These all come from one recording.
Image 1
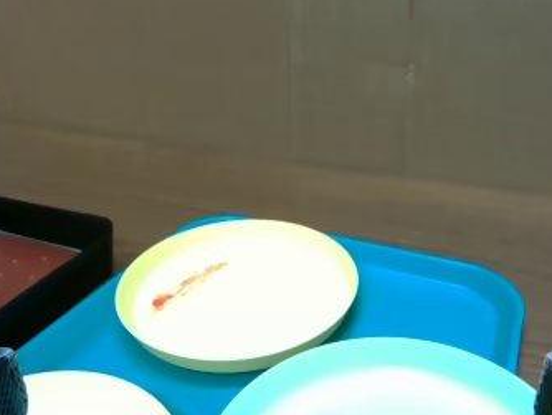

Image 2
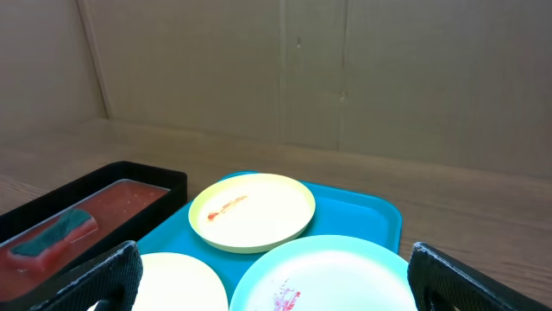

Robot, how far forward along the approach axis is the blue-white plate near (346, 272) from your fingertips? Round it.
15 centimeters
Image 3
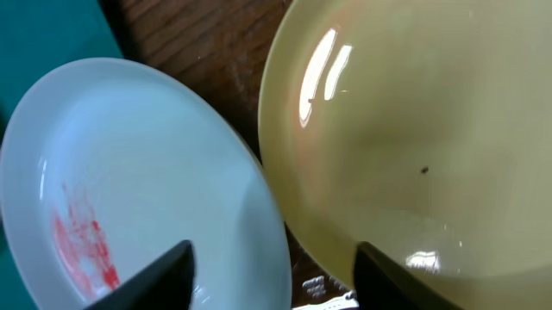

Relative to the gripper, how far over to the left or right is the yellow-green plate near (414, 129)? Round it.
7 centimeters to the right
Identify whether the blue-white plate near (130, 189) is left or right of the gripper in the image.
Left
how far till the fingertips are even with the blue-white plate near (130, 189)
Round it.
7 centimeters
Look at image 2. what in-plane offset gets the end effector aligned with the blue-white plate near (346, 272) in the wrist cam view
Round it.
8 centimeters to the right, then 17 centimeters down
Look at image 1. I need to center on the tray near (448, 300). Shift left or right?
Right
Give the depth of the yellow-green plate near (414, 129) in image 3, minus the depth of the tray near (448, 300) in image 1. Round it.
-27 centimeters
